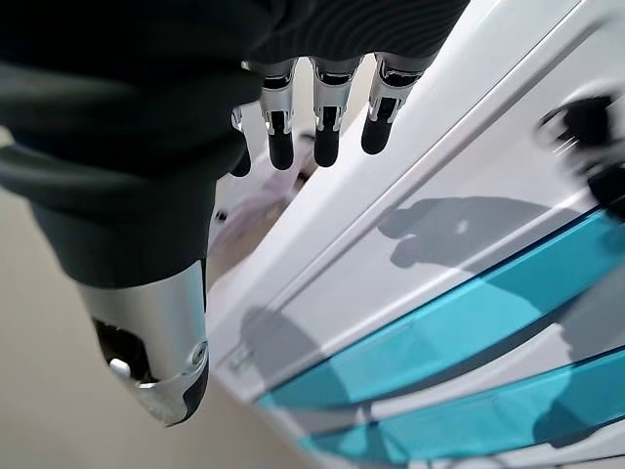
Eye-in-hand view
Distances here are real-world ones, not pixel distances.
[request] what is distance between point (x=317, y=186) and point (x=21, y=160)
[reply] 7.9 inches.
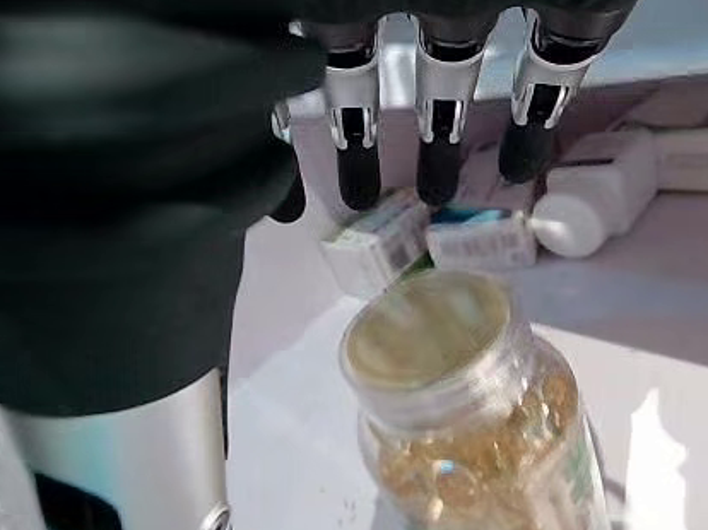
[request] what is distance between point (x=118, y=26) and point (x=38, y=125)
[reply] 0.4 inches.
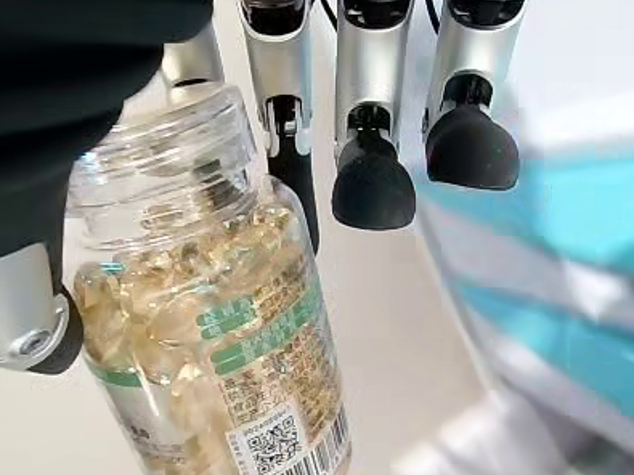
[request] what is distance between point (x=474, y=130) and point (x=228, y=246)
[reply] 2.2 inches.
